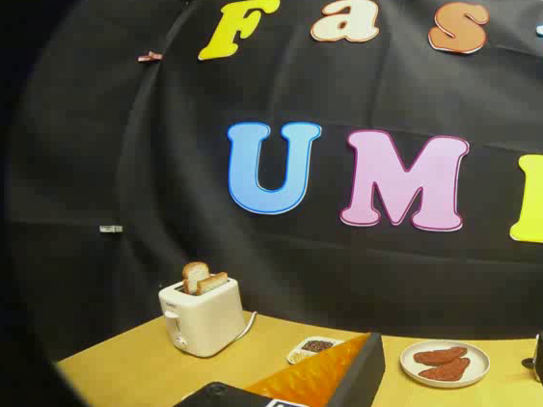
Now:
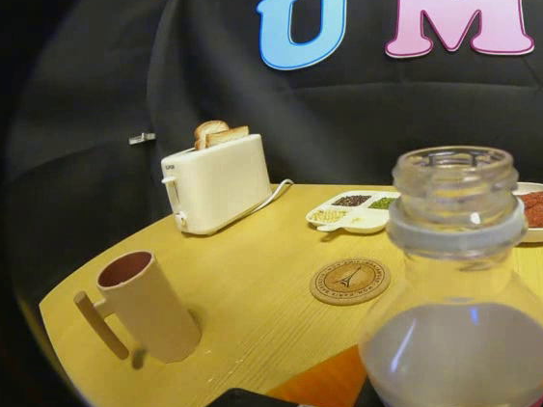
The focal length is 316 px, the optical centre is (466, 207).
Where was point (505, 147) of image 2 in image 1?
[432, 303]
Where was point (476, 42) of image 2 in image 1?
[416, 219]
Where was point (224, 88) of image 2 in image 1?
[193, 209]
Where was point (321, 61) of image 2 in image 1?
[284, 212]
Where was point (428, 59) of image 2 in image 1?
[375, 229]
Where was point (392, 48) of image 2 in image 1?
[346, 216]
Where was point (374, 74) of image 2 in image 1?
[330, 233]
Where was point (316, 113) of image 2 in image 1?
[278, 257]
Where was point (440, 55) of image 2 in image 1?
[385, 227]
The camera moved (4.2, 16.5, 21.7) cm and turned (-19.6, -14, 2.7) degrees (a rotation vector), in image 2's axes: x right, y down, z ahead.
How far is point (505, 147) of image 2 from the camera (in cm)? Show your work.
Same point in image 1: (432, 303)
Lens distortion: too large to triangulate
Depth by eye ≈ 71.3 cm
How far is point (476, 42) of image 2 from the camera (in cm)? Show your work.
Same point in image 1: (416, 219)
Lens distortion: too large to triangulate
Depth by eye ≈ 62.6 cm
